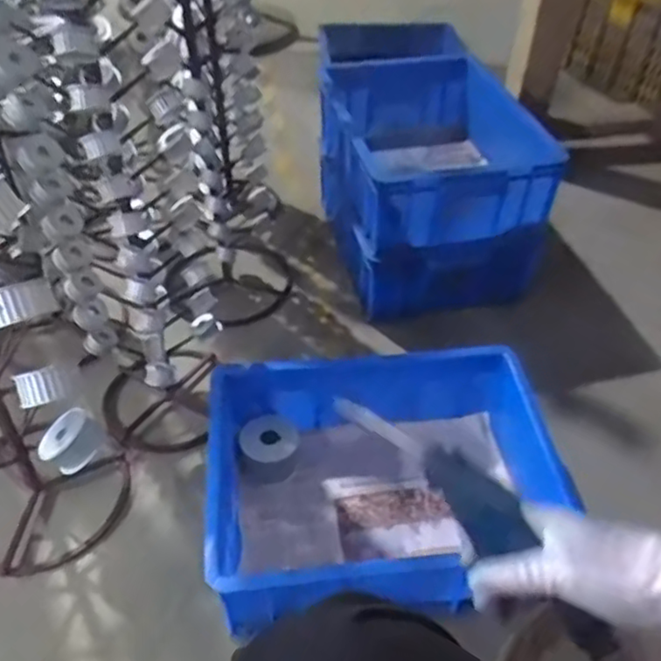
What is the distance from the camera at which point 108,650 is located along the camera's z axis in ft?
2.376

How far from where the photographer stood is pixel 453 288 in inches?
40.22

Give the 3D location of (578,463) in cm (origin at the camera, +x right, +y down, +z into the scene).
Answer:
(36.0, 19.4, 95.4)

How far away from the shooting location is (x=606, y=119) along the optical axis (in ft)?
4.273

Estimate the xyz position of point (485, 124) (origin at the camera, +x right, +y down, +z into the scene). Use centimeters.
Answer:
(25.7, -34.1, 108.7)

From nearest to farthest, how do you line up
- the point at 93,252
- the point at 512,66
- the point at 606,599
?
the point at 606,599 < the point at 93,252 < the point at 512,66

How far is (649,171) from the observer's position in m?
1.343

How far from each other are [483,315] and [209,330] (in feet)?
1.425

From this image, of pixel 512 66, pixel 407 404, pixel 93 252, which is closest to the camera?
pixel 93 252

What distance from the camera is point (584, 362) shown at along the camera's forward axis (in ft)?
3.565

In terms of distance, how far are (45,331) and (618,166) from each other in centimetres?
115.3

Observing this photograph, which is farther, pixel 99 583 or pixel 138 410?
pixel 138 410

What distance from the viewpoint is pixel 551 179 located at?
38.17 inches

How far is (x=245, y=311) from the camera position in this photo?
114.2 centimetres

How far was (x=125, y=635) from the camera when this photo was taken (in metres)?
0.736

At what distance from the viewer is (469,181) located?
0.885 m

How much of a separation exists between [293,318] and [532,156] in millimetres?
469

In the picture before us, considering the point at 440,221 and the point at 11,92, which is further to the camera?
the point at 440,221

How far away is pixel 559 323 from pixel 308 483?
1.604 feet

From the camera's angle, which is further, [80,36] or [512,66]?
[512,66]

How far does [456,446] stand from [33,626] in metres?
0.565

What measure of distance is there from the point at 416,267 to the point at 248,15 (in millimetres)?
508

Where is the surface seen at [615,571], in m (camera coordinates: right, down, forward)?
(0.158, 0.133, 0.364)
